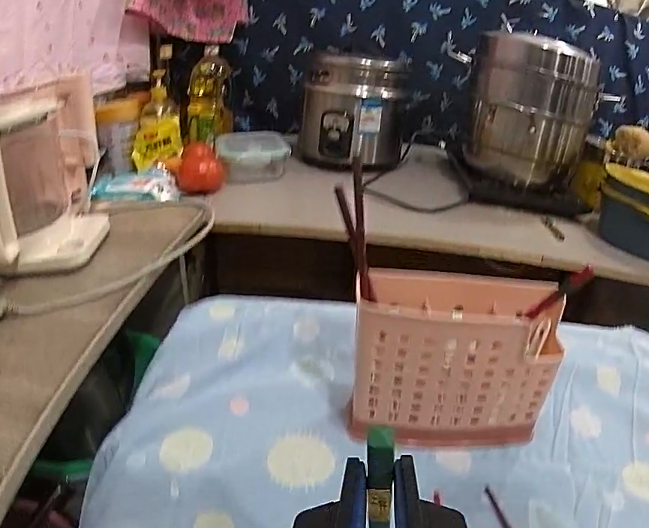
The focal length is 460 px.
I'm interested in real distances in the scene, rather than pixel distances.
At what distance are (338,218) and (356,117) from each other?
28.8 centimetres

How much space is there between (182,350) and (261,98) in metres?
0.969

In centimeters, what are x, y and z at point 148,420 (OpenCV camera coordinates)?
(-17.7, 14.5, 41.2)

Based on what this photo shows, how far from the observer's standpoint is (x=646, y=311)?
87.0 centimetres

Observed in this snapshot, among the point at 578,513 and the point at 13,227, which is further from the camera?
the point at 13,227

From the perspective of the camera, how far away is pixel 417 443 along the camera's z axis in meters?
0.398

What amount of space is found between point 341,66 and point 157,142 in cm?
40.9

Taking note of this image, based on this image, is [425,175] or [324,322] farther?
[425,175]

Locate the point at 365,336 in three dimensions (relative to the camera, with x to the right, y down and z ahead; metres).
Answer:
(0.032, 0.057, 0.359)

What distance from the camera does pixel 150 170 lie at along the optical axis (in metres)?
0.883

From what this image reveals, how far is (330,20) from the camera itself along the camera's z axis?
1121 mm

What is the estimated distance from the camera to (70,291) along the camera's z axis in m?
0.510

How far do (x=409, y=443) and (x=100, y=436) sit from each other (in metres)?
0.504

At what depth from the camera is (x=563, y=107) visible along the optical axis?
802mm

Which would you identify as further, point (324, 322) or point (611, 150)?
point (611, 150)

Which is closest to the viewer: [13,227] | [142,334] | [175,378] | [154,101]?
[175,378]

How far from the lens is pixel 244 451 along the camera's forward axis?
1.277 feet

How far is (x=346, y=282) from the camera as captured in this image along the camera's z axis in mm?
925

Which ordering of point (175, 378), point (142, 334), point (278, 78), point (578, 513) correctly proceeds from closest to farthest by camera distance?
point (578, 513)
point (175, 378)
point (142, 334)
point (278, 78)

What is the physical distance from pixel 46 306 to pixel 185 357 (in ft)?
0.608

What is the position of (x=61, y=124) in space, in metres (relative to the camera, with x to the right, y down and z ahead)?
(-0.409, -0.233, 0.616)

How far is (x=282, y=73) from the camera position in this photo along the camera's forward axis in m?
1.226

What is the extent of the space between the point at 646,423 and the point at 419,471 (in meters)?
0.282
